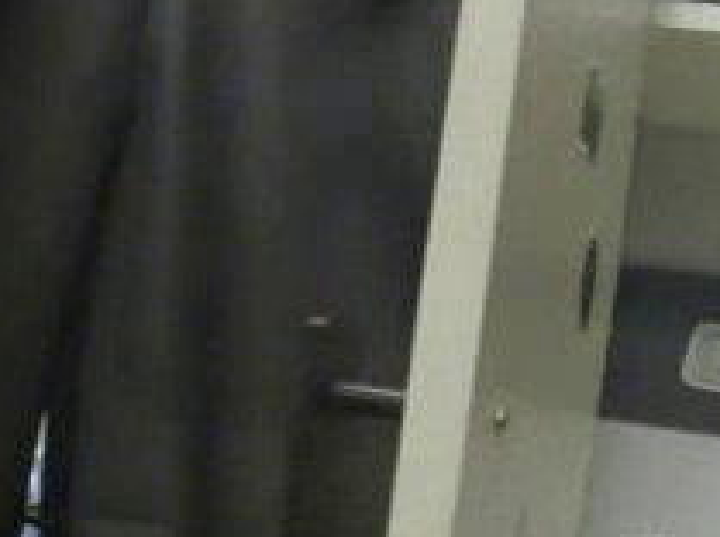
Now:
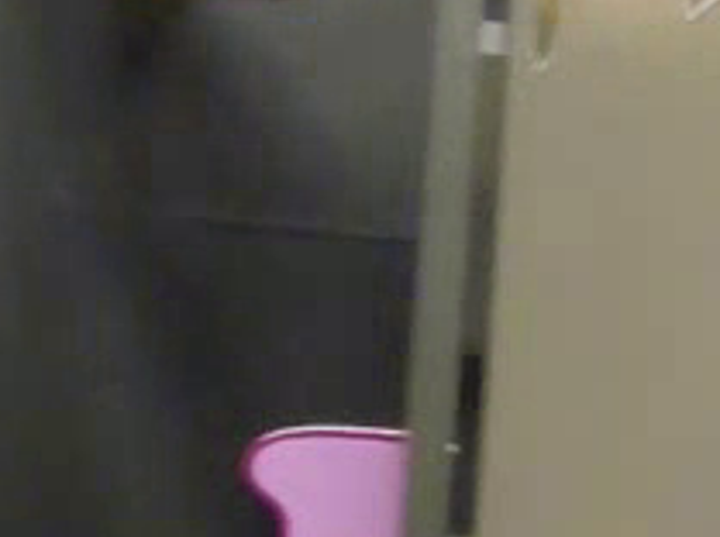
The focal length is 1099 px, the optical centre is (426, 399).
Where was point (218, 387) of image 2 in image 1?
hidden
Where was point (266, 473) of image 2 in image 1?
hidden
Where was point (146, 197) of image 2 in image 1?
[396, 129]
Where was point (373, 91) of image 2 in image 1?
hidden
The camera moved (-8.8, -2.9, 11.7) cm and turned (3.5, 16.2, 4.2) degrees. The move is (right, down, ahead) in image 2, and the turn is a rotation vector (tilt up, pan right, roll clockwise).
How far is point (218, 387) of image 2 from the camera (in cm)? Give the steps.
In image 1: hidden, so can't triangulate
Depth by eye ≈ 66.6 cm
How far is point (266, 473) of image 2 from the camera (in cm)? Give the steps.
In image 1: hidden, so can't triangulate
Depth by eye ≈ 67.2 cm
